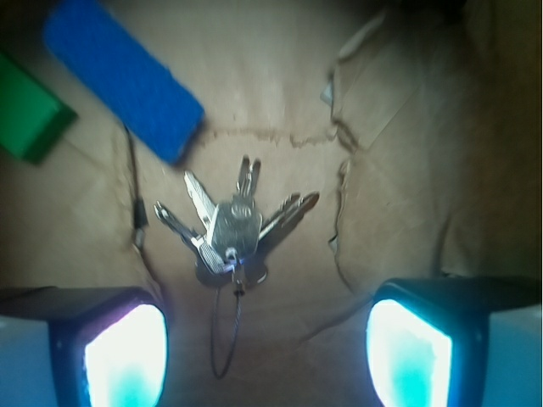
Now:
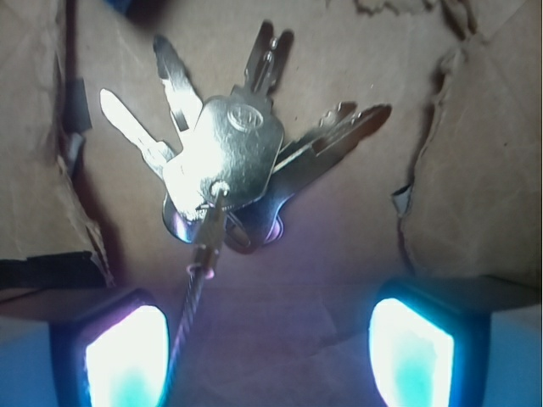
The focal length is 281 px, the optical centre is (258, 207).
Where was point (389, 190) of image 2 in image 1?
[326, 239]
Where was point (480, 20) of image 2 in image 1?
[362, 138]
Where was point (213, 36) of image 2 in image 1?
[216, 167]
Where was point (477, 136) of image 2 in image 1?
[370, 202]
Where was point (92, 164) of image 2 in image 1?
[148, 247]
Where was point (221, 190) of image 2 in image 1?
[231, 253]
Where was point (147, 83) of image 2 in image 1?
[181, 197]
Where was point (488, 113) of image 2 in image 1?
[374, 188]
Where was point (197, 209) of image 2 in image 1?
[218, 266]
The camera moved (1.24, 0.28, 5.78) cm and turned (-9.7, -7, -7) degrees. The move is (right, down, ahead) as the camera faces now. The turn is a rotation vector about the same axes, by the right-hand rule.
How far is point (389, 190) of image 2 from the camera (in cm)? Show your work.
In image 1: (326, 239)
Lens distortion: small
Without the rotation = (326, 239) rotated by (9.7, 7, 7) degrees = (361, 202)
Shift in x = 361 - 389 = -28 px
Pixels from centre = 361 - 258 = 103 px
Depth = (focal length * move right - pixels from centre * move ahead) / shift = (281 * 1.24 - 103 * 5.78) / (-28) = (348.44 - 595.34) / (-28) = -246.9 / (-28) = 8.8 cm
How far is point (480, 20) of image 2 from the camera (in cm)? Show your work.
In image 1: (362, 138)
Lens distortion: too large to triangulate
Estimated depth ~ 7.2 cm
